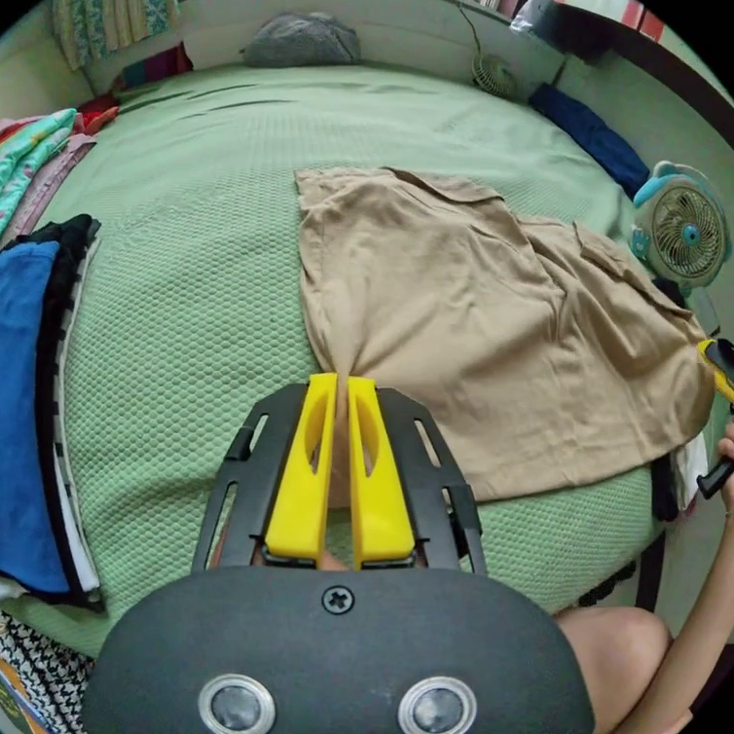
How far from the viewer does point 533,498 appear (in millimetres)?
194

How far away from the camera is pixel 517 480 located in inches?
7.77

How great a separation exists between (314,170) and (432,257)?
17.8 cm

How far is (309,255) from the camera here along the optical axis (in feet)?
0.746

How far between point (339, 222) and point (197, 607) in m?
0.296

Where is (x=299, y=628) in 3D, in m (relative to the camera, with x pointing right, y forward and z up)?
(-0.012, 0.036, -0.050)

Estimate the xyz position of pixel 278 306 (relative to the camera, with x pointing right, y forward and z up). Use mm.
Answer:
(-67, 201, 48)

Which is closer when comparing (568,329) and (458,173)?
(568,329)

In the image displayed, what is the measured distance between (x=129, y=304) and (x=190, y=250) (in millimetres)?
74

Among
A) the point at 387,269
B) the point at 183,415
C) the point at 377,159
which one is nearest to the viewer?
the point at 183,415

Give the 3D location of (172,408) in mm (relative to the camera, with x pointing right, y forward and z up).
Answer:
(-138, 163, -27)

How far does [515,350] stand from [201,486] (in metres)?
0.282

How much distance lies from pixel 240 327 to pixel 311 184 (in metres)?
0.188

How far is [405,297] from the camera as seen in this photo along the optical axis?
23.5 cm

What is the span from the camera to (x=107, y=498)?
0.131 metres

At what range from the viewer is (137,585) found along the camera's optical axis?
11.7 centimetres

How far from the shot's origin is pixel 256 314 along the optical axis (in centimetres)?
19.7

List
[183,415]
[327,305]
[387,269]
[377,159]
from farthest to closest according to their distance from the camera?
[377,159] > [387,269] > [327,305] > [183,415]

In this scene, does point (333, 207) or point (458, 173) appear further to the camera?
point (458, 173)

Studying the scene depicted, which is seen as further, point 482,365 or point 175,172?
point 175,172

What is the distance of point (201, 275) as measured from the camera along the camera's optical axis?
0.201 meters

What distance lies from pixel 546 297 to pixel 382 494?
0.289 m

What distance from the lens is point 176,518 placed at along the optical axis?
0.144 meters
